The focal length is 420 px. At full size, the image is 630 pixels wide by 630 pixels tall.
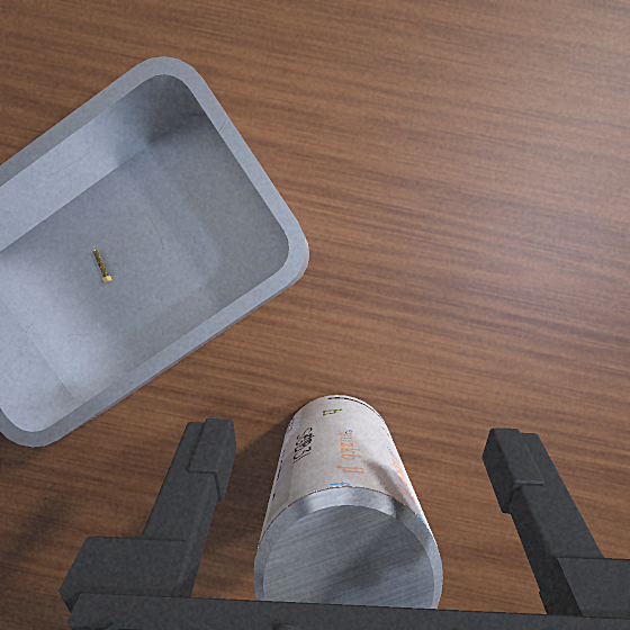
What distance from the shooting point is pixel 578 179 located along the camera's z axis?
247mm

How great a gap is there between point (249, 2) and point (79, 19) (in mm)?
99

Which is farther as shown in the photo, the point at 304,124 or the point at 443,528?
the point at 443,528

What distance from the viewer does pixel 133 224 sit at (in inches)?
9.92

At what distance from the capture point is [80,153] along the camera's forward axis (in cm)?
21.6

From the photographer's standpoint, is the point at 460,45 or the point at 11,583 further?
the point at 11,583

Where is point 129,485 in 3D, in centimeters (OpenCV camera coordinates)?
(-11.8, 10.9, 27.0)

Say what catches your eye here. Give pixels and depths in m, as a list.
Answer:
- bin (146,236): 0.252 m
- bolt (102,268): 0.252 m
- can (344,516): 0.141 m

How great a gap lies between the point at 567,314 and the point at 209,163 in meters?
0.232

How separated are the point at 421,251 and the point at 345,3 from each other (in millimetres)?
148

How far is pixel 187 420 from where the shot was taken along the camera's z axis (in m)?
0.265

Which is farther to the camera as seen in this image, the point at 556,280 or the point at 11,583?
the point at 11,583

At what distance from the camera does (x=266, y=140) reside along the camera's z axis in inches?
9.80

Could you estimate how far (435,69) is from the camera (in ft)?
0.799

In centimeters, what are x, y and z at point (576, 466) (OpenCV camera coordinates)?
(16.3, 9.4, 26.3)

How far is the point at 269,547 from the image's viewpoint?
0.143 m

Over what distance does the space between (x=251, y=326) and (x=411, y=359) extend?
0.328 feet

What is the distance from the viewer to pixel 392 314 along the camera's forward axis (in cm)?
25.7
